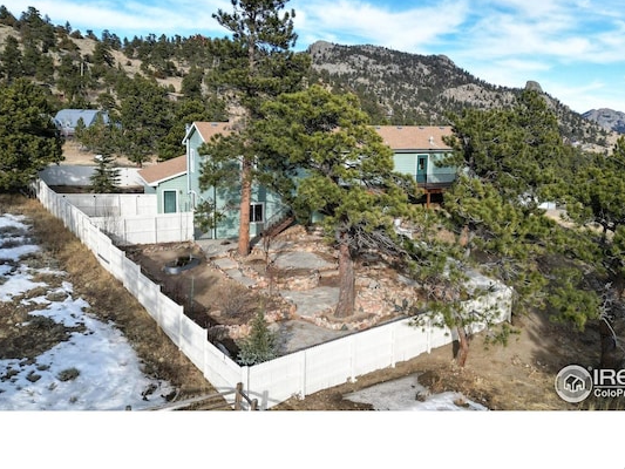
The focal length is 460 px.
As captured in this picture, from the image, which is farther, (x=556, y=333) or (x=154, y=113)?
(x=154, y=113)

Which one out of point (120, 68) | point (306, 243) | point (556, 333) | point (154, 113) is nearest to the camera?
point (556, 333)

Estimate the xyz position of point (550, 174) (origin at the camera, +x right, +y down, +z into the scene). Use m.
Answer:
(8.49, -2.15, 16.32)

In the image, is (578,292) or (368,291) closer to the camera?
(578,292)

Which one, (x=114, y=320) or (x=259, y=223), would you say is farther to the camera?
(x=259, y=223)

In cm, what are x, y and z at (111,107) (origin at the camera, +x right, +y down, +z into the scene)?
(-2596, -1650, 6071)

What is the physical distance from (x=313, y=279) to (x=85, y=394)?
361 inches

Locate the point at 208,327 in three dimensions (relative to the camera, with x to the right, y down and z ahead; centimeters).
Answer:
(-290, 259, 1298)

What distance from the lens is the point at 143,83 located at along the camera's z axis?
45.8 metres

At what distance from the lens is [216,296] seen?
15.9 m

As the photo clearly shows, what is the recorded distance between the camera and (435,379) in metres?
11.0

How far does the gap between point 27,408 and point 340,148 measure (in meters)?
8.90

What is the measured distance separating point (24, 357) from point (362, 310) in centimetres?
909

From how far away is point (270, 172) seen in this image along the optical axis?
16.7 m

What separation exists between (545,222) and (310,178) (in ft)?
19.6

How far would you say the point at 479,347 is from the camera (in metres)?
13.5

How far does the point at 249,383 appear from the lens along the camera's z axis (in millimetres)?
8926

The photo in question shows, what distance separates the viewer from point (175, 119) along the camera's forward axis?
39.3m

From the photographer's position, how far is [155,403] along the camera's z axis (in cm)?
910

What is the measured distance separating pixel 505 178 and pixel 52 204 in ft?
71.4

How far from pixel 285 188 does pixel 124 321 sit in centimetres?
651

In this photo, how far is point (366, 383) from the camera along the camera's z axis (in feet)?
35.2

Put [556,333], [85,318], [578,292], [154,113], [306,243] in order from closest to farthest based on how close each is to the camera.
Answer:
[578,292] < [85,318] < [556,333] < [306,243] < [154,113]
